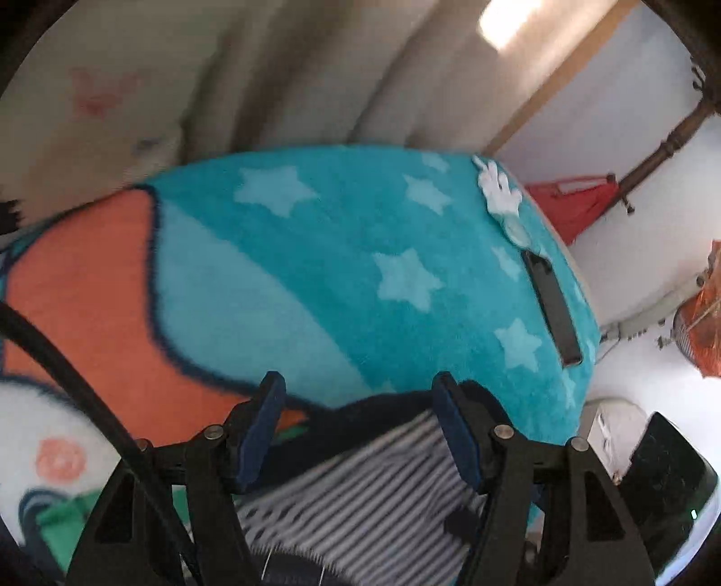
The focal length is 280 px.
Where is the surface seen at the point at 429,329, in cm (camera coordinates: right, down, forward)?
(4.5, 1.6, 17.4)

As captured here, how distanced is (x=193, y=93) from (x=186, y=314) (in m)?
0.130

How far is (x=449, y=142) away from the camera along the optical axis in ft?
1.170

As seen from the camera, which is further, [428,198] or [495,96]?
[495,96]

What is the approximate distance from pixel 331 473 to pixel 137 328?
0.372ft

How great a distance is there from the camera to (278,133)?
20.6 cm

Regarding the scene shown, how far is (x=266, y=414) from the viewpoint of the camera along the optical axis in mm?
86

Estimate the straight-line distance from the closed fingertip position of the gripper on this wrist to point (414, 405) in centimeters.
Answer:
3.6

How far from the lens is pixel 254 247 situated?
0.146 metres

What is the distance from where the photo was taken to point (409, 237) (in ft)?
0.670

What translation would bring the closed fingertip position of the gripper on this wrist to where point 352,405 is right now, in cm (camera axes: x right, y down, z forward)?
(-0.3, 1.6, 0.1)

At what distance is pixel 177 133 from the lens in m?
0.134

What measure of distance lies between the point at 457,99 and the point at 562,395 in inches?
14.57

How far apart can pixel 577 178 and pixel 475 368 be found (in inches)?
29.50

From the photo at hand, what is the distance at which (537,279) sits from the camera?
10.61 inches

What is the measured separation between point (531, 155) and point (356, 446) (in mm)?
814

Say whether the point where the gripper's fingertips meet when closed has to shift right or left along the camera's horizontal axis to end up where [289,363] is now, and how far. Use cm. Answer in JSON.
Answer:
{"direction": "left", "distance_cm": 3.3}

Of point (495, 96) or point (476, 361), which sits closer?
point (476, 361)

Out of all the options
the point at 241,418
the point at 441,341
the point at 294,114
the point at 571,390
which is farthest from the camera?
the point at 571,390

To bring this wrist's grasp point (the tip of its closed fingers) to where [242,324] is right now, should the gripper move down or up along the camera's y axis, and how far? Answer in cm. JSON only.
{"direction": "up", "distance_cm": 2.4}

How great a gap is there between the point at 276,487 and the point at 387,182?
23.2 cm

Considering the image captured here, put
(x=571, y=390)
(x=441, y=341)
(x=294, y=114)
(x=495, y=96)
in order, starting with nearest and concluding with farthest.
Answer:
1. (x=441, y=341)
2. (x=294, y=114)
3. (x=571, y=390)
4. (x=495, y=96)

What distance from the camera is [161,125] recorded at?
0.355 ft

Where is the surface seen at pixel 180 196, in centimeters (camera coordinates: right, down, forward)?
(-11.0, -6.6, 13.7)

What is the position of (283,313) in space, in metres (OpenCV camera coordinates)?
(-0.038, 0.005, 0.139)

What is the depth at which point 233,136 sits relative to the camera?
0.179 meters

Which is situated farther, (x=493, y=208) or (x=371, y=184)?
(x=493, y=208)
